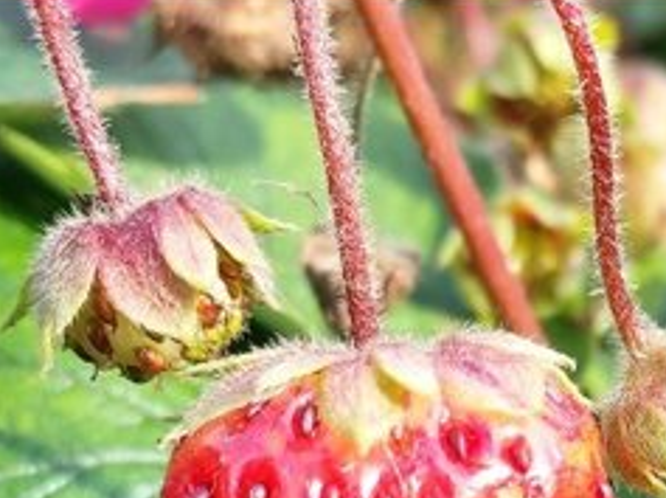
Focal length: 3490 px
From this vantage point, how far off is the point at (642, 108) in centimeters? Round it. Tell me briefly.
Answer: From the lens, the point at (642, 108) is about 26 cm away.
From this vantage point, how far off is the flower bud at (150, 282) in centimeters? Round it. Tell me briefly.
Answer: From the lens, the flower bud at (150, 282) is about 18 cm away.
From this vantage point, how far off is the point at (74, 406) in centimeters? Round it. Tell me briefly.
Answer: From the lens, the point at (74, 406) is about 22 cm away.
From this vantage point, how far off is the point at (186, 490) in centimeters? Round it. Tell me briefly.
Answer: From the lens, the point at (186, 490) is about 18 cm away.
